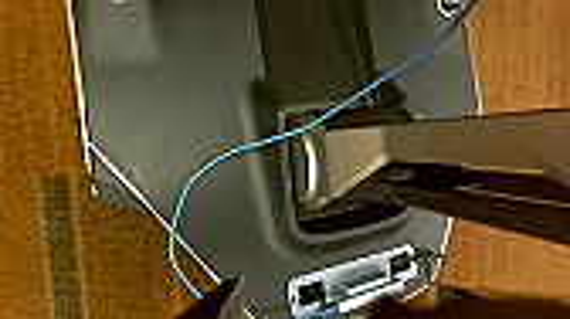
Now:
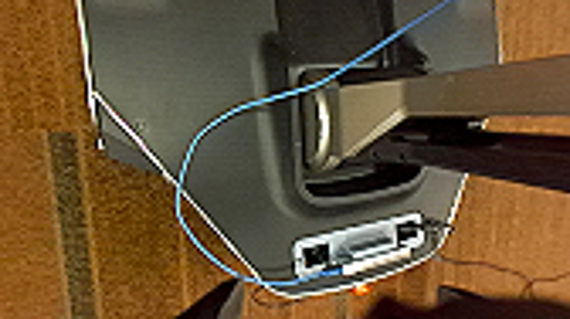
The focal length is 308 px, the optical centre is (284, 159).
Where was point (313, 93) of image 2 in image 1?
[301, 137]
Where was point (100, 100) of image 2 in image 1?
[94, 149]
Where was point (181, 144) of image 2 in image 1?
[174, 188]
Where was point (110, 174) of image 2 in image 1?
[103, 215]
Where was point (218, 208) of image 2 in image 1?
[212, 252]
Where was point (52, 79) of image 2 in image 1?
[47, 124]
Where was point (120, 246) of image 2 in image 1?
[113, 288]
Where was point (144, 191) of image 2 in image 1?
[137, 232]
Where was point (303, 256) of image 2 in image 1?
[299, 294]
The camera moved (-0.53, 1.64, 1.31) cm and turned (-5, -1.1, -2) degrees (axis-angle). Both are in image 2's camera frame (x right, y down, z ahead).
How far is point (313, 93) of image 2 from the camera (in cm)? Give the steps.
Match in image 1: (301, 137)
Lens distortion: small
With the camera's turn undone = (301, 137) rotated by (5, 1.1, 2) degrees = (308, 110)
Shift in y = 110 - 93 = 17 px
Pixels from centre = 110 - 159 = -49 px
Depth = (focal length * move down - pixels from centre * move ahead) / shift = (308 * 1.64 - (-49) * 1.31) / 17 = (505.12 - (-64.19)) / 17 = 569.31 / 17 = 33.5 cm
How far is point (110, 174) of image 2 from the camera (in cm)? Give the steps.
Match in image 1: (103, 215)
Lens distortion: small
With the camera's turn undone = (103, 215) rotated by (5, 1.1, 2) degrees = (111, 181)
Shift in y = 181 - 174 = 7 px, too small to triangulate
Estimated depth ~ 62.8 cm
